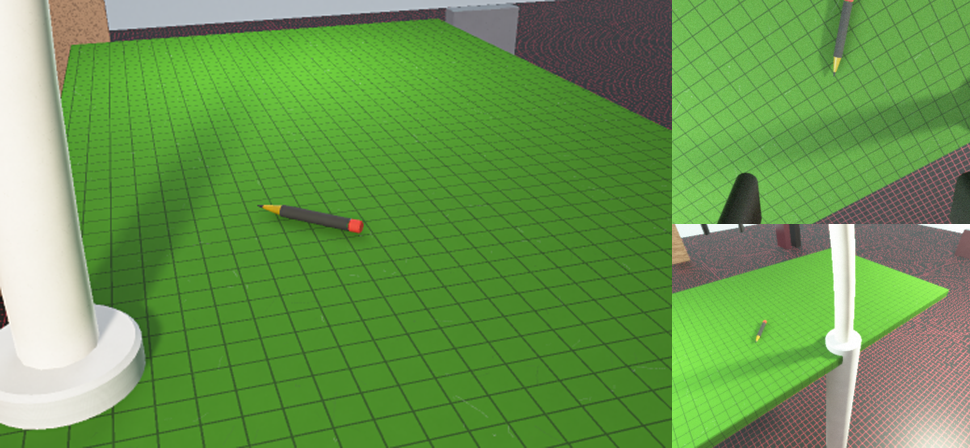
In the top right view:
Question: Measure how far the pen located at <843, 29> and the surface at <853, 210> are from each other. Give it in inches. Just the number.
Answer: 47.1

Question: Give me the depth of the pen located at <843, 29>. Give it in inches. Just the number.
Answer: 12.7

Question: Find the distance between the surface at <753, 29> and the surface at <821, 166>. Give it in inches. Just the number.
Answer: 7.7

Question: What distance is the surface at <821, 166> from the camera at, in inches? Just the number.
Answer: 16.0

Question: Distance of the surface at <776, 23> from the lens, in inches? Just the number.
Answer: 12.9

Question: I want to know how far the surface at <753, 29> is from the camera. Give it in inches. Just the number.
Answer: 13.0

Question: Tell which is farther away: the surface at <824, 39> or the surface at <922, 220>.
Answer: surface at <922, 220>

